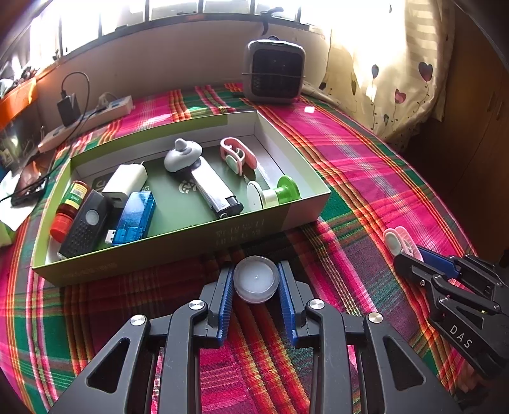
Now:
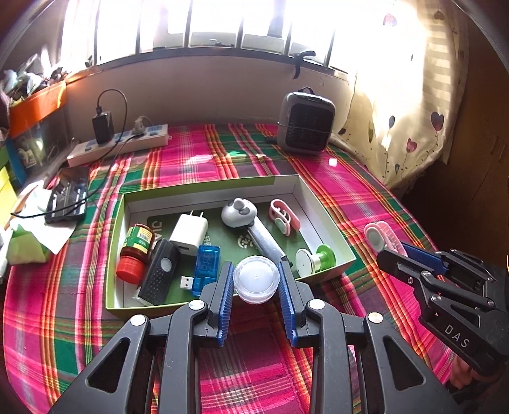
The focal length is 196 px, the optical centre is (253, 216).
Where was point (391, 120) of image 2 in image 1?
[374, 69]
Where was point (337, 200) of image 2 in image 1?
[312, 141]
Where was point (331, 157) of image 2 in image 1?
[307, 105]
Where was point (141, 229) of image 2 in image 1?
[75, 185]
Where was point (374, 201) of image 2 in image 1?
[360, 144]
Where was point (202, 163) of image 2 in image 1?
[159, 121]
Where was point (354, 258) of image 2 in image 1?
[329, 193]
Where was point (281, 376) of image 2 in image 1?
[224, 365]
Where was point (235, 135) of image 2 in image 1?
[201, 94]
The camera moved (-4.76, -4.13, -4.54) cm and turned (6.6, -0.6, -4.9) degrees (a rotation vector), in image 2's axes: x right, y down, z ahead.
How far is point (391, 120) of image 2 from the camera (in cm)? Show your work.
In image 1: (374, 69)
Lens distortion: too large to triangulate
Depth ≈ 43.1 cm
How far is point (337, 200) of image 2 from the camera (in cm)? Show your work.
In image 1: (312, 141)
Lens distortion: too large to triangulate
Depth ≈ 30.5 cm
